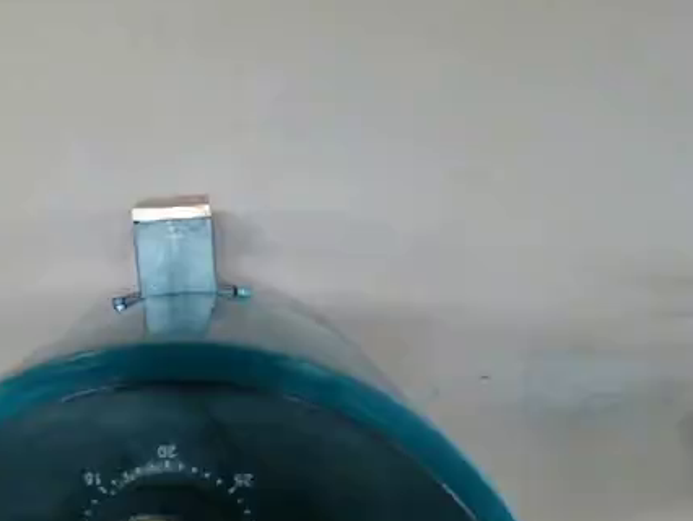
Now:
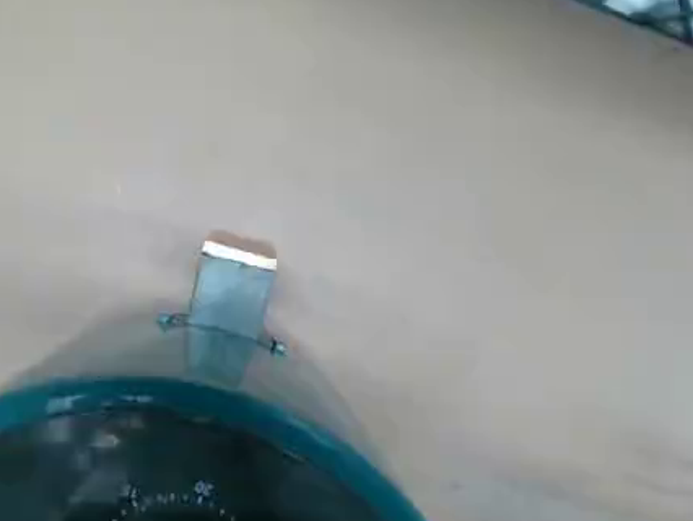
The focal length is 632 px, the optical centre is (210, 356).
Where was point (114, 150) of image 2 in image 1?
[32, 158]
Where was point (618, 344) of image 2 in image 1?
[601, 181]
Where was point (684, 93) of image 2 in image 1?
out of view
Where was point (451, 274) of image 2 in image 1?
[406, 167]
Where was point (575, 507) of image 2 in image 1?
[609, 361]
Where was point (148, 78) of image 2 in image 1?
[42, 75]
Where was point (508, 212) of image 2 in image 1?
[444, 85]
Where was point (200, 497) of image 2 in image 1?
[168, 460]
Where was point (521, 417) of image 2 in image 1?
[525, 288]
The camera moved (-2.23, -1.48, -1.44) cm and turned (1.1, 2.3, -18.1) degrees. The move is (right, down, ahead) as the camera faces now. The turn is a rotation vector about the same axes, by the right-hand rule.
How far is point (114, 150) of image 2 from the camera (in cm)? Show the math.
In image 1: (32, 158)
Lens distortion: small
With the camera's turn undone = (32, 158) rotated by (-1.1, -2.3, 18.1) degrees = (75, 120)
Shift in x = 75 - 114 = -39 px
Pixels from centre = 75 - 210 = -135 px
Depth = (focal length * move right - pixels from centre * move ahead) / shift = (632 * (-2.23) - (-135) * (-1.44)) / (-39) = (-1409.36 - 194.4) / (-39) = -1603.76 / (-39) = 41.1 cm
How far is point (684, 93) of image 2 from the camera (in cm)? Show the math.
In image 1: out of view, so can't triangulate
Estimated depth ~ 40.4 cm
